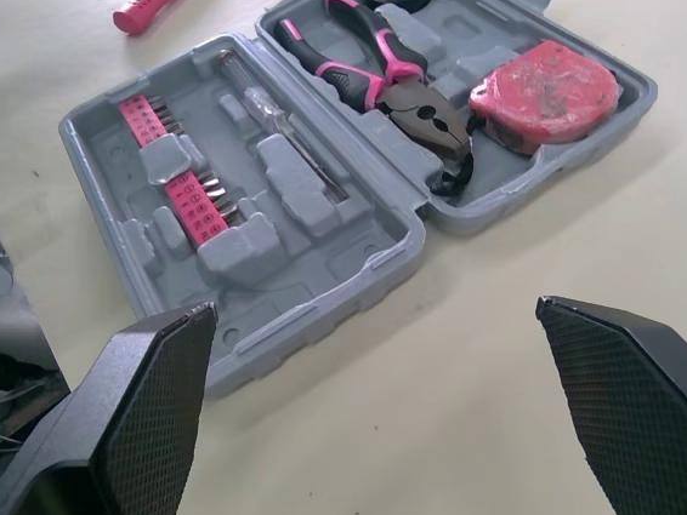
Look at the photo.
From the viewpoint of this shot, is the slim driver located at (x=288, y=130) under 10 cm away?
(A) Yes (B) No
B
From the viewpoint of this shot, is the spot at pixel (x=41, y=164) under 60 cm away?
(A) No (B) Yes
B
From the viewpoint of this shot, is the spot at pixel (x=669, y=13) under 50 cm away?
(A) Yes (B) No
A
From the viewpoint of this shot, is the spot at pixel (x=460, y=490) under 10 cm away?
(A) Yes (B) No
B
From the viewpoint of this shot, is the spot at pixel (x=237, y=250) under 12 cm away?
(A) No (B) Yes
A
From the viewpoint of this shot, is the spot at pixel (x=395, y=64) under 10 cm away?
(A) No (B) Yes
A
